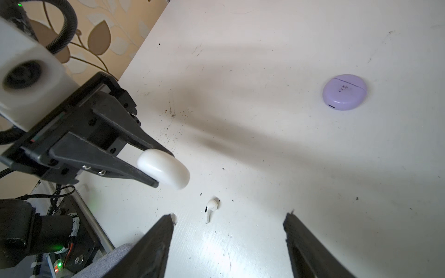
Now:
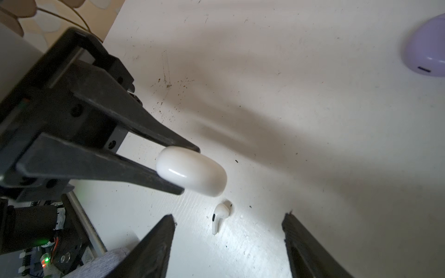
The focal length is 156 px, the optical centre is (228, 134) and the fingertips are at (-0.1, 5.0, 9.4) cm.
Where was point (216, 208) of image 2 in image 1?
[208, 202]
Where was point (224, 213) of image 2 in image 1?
[213, 205]
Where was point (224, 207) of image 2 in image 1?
[213, 202]
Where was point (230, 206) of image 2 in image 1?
[218, 201]
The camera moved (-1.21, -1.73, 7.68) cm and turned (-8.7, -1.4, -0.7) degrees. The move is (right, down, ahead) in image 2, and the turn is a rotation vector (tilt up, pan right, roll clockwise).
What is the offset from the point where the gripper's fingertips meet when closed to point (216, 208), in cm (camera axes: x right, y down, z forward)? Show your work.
Same point in image 1: (208, 202)
Lens distortion: small
Without the rotation = (208, 202) rotated by (8.7, 1.4, 0.7) degrees = (212, 175)
Parallax in y = 175 - 208 = -33 px
Pixels from centre = 175 - 134 = 41 px
Depth = (focal length * move down - pixels from centre * move ahead) / parallax = (156 * (-1.73) - 41 * 7.68) / (-33) = (-269.88 - 314.88) / (-33) = -584.76 / (-33) = 17.7 cm
Right of the camera ~ -1.3 cm
Down from the camera ~ 7.8 cm
Offset = (right, down, depth) - fingertips = (-1.3, 7.8, 17.7) - (-0.1, 5.0, 9.4) = (-1.2, 2.8, 8.3) cm
Between the fingers? no
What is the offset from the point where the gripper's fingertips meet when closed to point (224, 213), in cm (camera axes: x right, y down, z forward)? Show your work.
Same point in image 1: (213, 205)
Lens distortion: small
Without the rotation = (213, 205) rotated by (8.7, 1.4, 0.7) degrees = (217, 178)
Parallax in y = 178 - 213 = -35 px
Pixels from centre = 178 - 134 = 44 px
Depth = (focal length * move down - pixels from centre * move ahead) / parallax = (156 * (-1.73) - 44 * 7.68) / (-35) = (-269.88 - 337.92) / (-35) = -607.8 / (-35) = 17.4 cm
Right of the camera ~ -0.4 cm
Down from the camera ~ 8.2 cm
Offset = (right, down, depth) - fingertips = (-0.4, 8.2, 17.4) - (-0.1, 5.0, 9.4) = (-0.3, 3.2, 8.0) cm
Between the fingers? no
